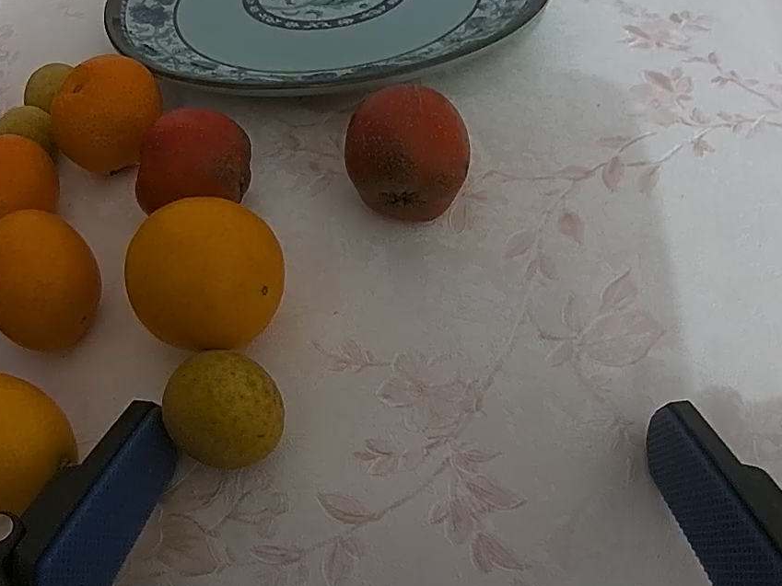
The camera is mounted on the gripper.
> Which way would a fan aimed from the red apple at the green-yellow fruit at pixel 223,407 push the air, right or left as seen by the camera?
Left.
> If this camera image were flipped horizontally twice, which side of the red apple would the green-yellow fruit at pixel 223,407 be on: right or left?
Left.
